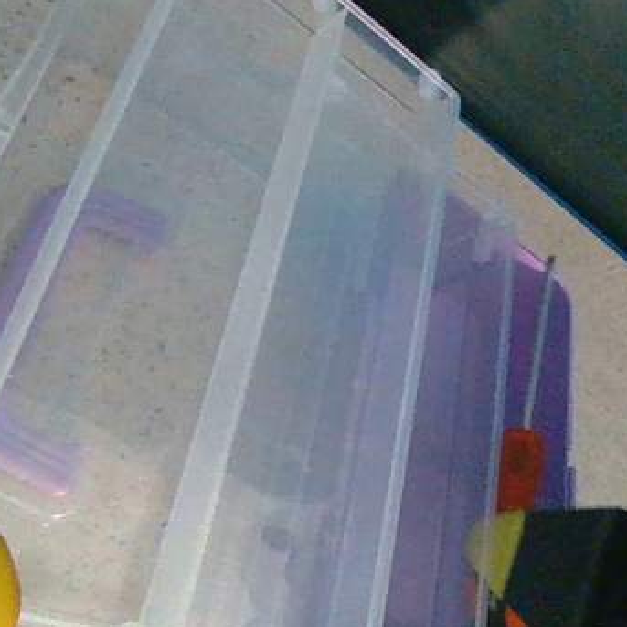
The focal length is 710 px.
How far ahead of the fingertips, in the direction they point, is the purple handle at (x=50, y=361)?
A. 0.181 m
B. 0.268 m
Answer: A.
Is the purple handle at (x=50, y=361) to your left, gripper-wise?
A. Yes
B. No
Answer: A.
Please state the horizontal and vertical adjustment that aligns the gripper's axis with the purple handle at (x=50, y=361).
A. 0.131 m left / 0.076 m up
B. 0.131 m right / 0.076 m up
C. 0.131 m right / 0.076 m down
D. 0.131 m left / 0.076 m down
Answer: D.
